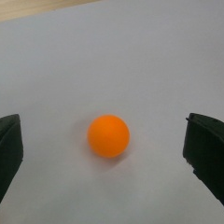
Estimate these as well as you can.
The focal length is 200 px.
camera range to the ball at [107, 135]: 0.18 m
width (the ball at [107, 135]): 0.04 m
